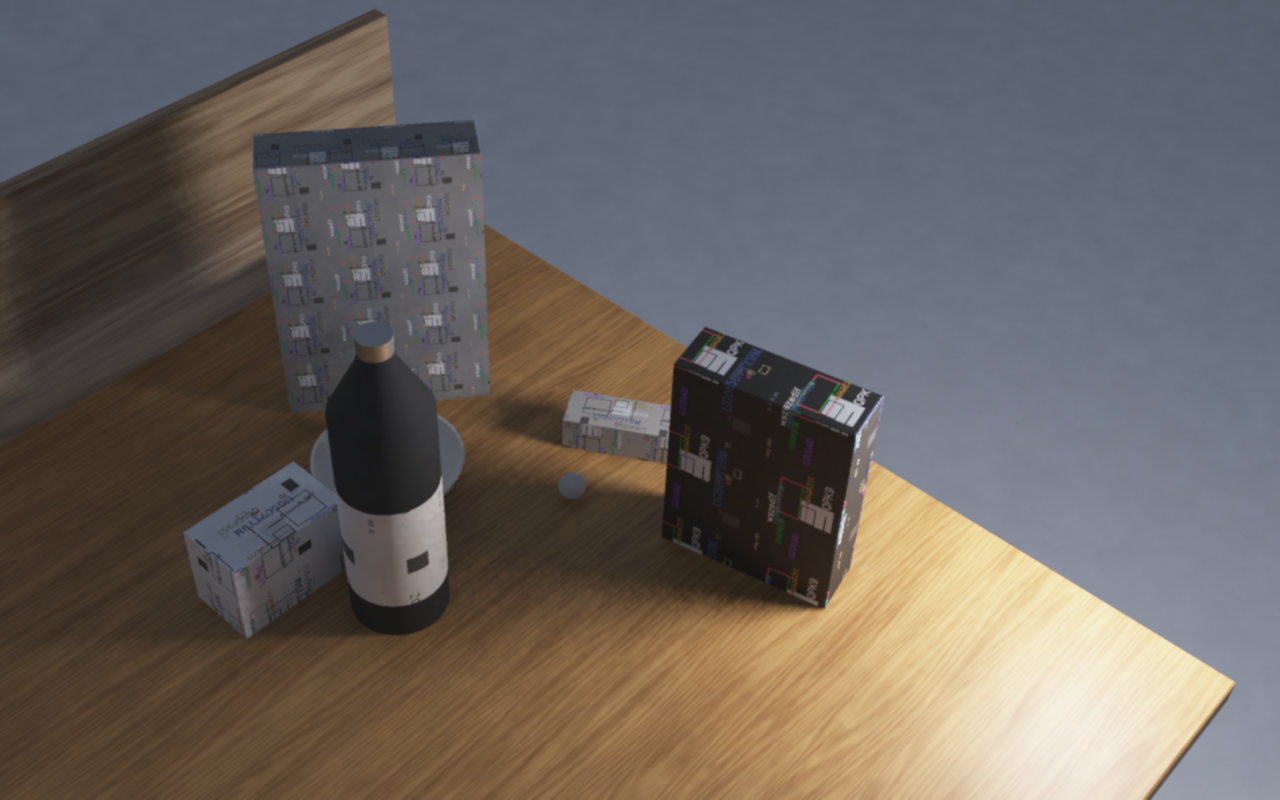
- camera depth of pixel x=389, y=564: 1.32 metres
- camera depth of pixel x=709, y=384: 1.33 metres
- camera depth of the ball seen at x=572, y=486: 1.50 metres
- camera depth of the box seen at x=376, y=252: 1.47 metres
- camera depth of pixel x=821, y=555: 1.39 metres
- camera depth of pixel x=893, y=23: 3.55 metres
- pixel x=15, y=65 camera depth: 3.29 metres
